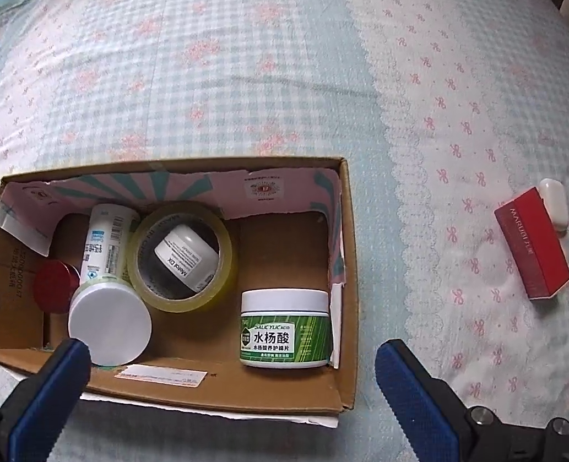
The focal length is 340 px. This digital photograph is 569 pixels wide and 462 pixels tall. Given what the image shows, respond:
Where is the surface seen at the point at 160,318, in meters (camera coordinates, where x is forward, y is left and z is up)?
(0.293, 0.115, -0.082)

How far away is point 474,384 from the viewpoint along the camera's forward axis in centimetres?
26.6

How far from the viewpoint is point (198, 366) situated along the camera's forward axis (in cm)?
25.5

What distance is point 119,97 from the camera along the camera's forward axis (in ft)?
1.20

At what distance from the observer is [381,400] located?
0.27 m

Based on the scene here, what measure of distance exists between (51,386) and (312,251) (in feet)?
0.83

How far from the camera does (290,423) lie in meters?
0.27

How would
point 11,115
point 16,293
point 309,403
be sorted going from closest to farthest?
point 309,403 < point 16,293 < point 11,115

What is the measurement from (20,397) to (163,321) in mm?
236

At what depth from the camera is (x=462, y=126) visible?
33.6 cm

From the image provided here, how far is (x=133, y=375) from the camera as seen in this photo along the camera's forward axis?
8.52 inches

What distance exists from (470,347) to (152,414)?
31.2cm

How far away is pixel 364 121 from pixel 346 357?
9.73 inches

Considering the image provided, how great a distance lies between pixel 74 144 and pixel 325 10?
37.5 centimetres

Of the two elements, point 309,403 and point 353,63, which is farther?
point 353,63

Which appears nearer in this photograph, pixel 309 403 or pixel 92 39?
pixel 309 403

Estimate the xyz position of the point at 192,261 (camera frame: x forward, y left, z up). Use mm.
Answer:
(262, 73, -24)

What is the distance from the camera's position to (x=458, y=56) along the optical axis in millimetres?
360

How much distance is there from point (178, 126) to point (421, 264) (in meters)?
0.29

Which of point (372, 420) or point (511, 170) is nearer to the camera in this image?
point (372, 420)

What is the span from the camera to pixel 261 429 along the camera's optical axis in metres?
0.26

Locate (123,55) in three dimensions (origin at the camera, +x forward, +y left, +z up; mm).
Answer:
(386, 212, 249)

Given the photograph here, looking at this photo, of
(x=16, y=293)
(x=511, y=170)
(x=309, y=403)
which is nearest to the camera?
(x=309, y=403)
